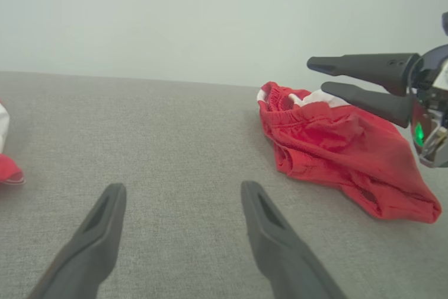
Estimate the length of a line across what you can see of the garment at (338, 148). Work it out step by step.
Physical size ≈ 17.1 cm
Edges: (259, 111), (431, 192)
Apparent size = √((431 - 259)² + (192 - 111)²) = 190 px
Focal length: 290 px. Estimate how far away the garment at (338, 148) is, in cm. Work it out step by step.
Distance from the camera = focal length · physical size / apparent size = 290 · 17.1 / 190 = 26.1 cm
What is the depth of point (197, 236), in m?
0.21
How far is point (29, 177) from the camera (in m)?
0.23
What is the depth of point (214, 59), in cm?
64.0
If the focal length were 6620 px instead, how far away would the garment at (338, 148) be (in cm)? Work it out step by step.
Distance from the camera = focal length · physical size / apparent size = 6620 · 17.1 / 190 = 595.8 cm
